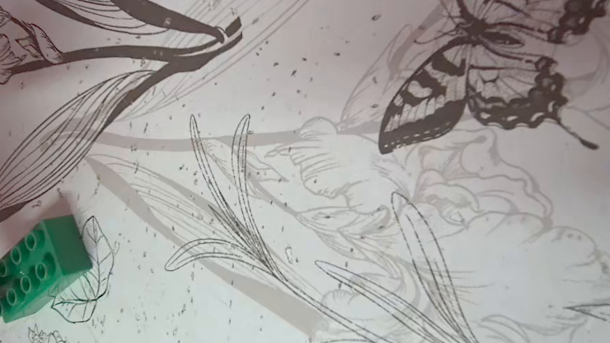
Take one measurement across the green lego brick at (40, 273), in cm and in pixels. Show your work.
Real span ≈ 3.4 cm
Opposite edges: (16, 244), (57, 294)
Span in pixels = √((57 - 16)² + (294 - 244)²) = 65 px
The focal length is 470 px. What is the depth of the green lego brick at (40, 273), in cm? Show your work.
Depth = focal length × real span / span in pixels = 470 × 3.4 / 65 = 24.6 cm
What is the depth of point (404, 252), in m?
0.173
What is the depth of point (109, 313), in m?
0.254
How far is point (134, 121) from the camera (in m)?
0.239
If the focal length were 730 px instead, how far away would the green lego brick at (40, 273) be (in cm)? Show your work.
Depth = focal length × real span / span in pixels = 730 × 3.4 / 65 = 38.2 cm
